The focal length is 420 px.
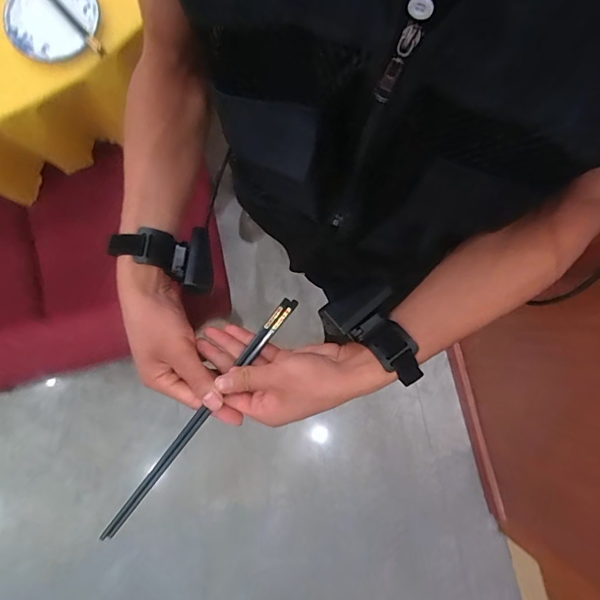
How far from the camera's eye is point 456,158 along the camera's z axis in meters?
0.275

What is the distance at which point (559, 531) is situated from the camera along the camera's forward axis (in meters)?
1.104

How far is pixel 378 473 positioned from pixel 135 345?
1.213 meters

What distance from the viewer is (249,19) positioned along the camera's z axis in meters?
0.251

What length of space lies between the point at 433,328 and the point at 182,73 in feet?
1.103

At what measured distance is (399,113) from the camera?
9.91 inches

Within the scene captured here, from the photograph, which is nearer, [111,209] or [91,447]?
[111,209]

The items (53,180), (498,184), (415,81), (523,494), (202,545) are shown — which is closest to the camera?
(415,81)

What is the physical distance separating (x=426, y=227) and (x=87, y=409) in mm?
1383

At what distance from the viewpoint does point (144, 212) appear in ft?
1.280

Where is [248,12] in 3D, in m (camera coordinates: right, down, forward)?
(-0.031, -0.173, 0.247)

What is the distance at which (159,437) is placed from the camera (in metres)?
1.370

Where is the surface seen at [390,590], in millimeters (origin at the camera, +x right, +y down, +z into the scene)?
(277, 897, 1312)

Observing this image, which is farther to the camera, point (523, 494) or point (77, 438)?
point (77, 438)

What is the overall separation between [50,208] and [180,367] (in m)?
0.799

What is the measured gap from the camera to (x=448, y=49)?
21.2cm

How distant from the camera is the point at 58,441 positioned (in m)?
1.332

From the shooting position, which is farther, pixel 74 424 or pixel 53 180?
pixel 74 424

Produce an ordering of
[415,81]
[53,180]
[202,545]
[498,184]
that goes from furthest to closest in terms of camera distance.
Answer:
[202,545] > [53,180] > [498,184] > [415,81]

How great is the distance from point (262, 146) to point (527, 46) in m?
0.193

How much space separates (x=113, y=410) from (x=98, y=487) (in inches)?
9.42

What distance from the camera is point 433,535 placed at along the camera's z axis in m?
1.347

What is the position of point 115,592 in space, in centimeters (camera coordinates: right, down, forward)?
(-59.2, 93.1, 130.8)
